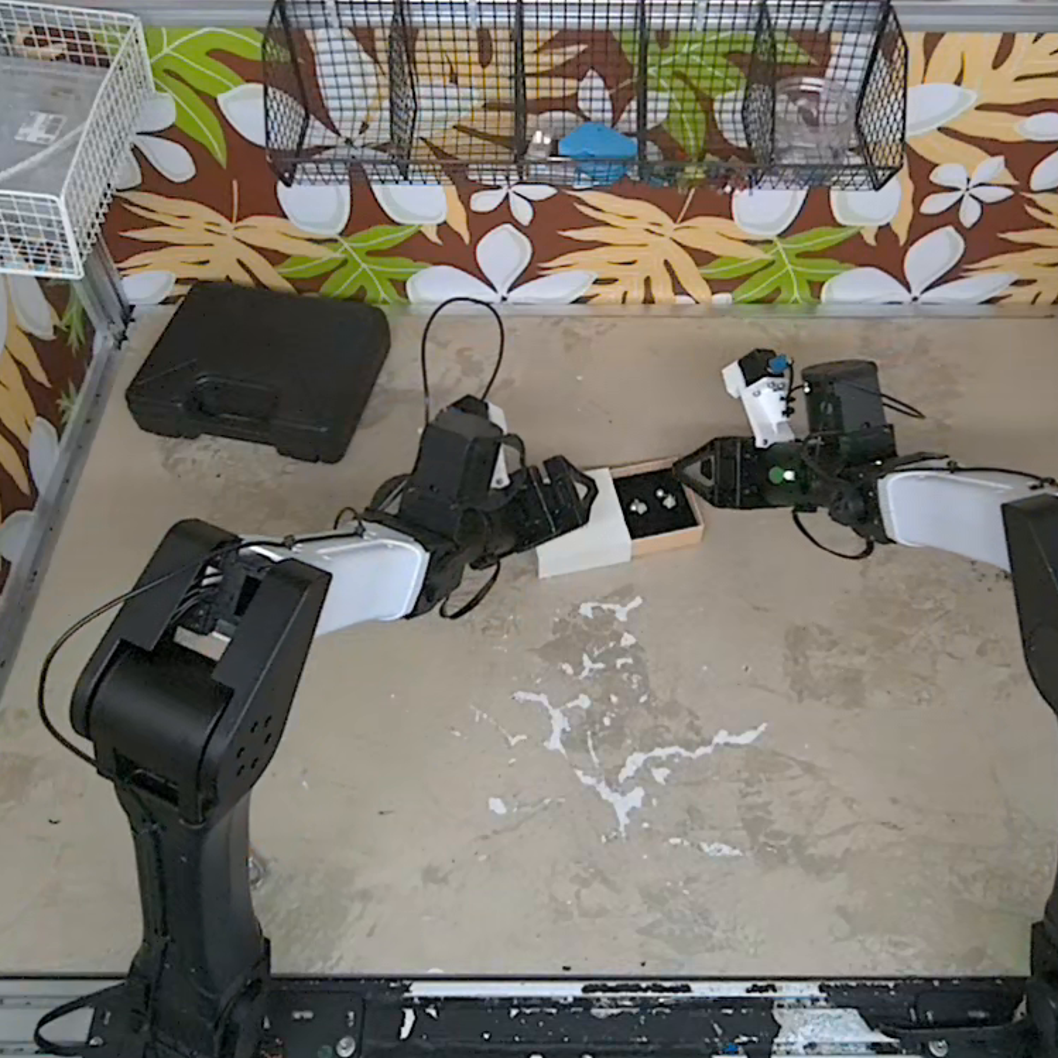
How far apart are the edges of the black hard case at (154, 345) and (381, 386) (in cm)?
24.9
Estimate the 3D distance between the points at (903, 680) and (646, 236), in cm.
55.1
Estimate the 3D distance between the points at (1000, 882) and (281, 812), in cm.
59.3
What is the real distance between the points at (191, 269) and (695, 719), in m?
0.78
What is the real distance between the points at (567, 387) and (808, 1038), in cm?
65.7
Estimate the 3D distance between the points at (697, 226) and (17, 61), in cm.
70.0
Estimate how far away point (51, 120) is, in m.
0.88
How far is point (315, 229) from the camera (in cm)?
118.6
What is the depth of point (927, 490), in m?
0.73
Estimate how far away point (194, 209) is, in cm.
115.5
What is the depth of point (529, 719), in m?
0.92
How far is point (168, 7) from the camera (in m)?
0.93
